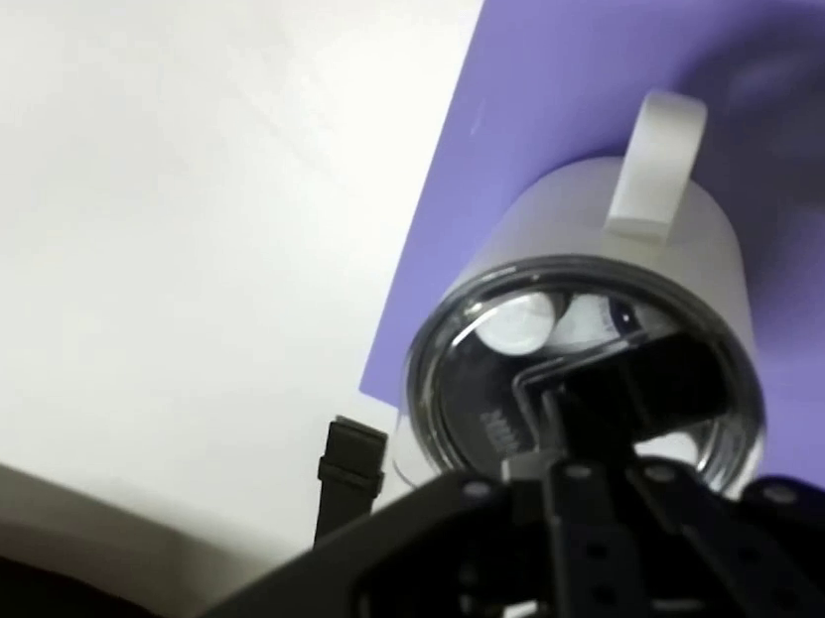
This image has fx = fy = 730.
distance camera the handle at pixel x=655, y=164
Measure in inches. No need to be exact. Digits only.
6

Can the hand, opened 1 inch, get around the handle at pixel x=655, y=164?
Yes.

